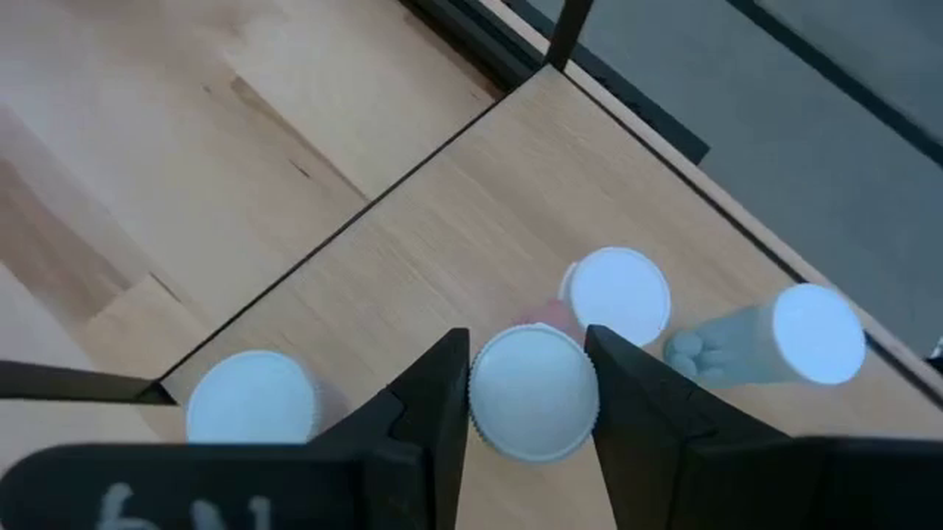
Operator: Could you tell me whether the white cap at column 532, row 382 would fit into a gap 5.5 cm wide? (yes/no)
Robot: Yes
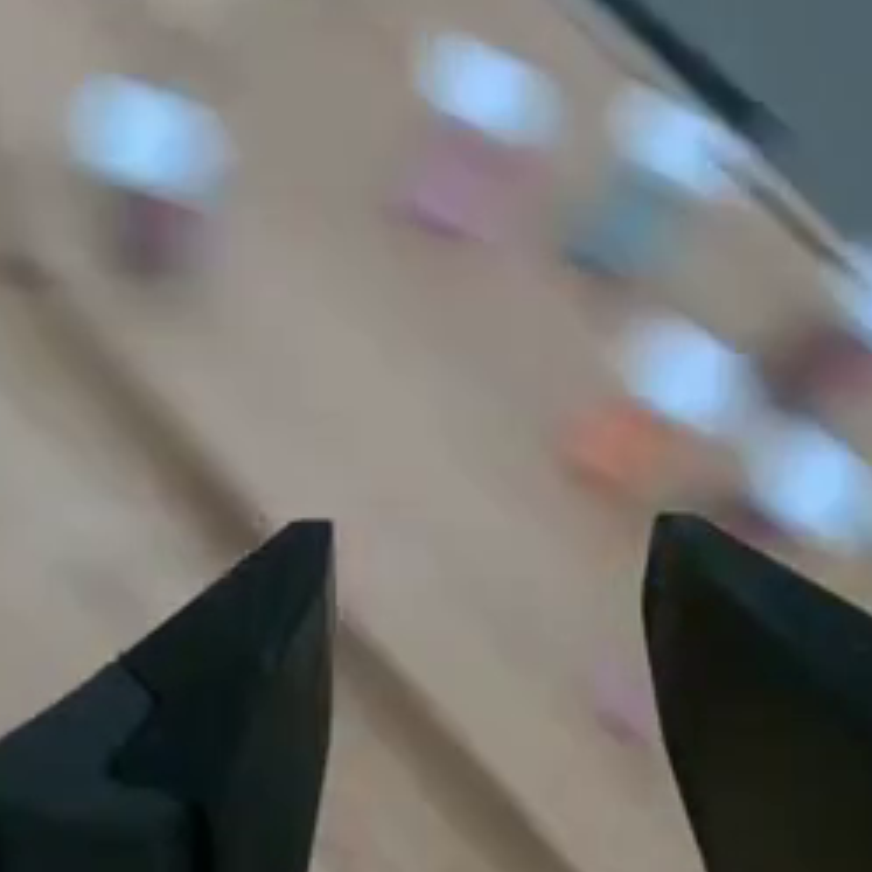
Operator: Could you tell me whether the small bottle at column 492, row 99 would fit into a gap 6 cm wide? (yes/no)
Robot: Yes
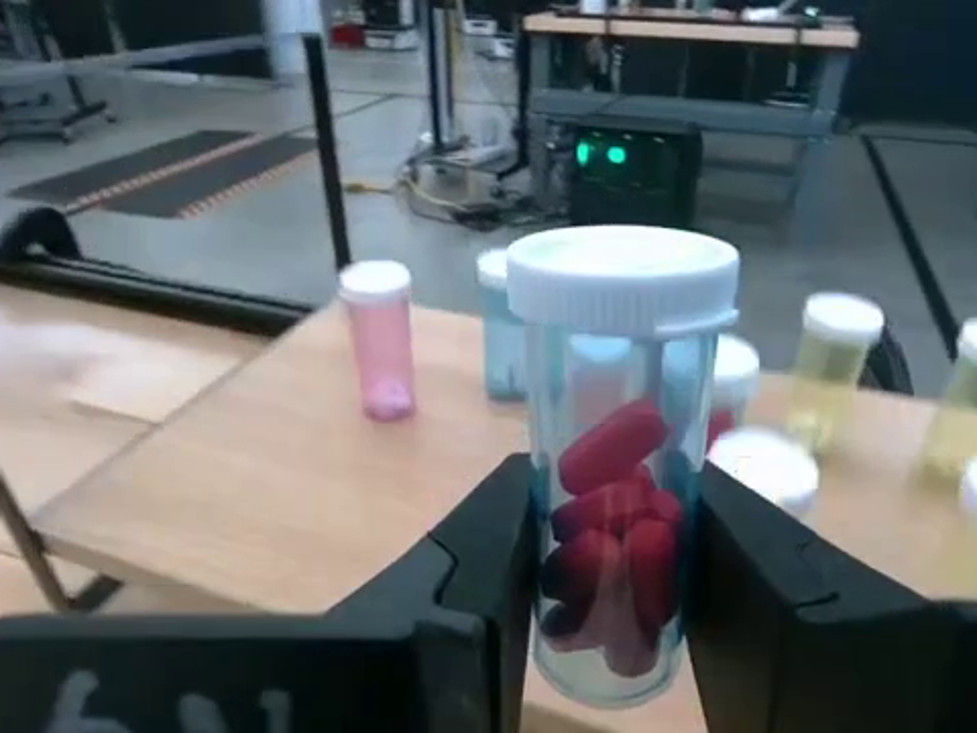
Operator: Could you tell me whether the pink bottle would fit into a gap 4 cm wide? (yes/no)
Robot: Yes
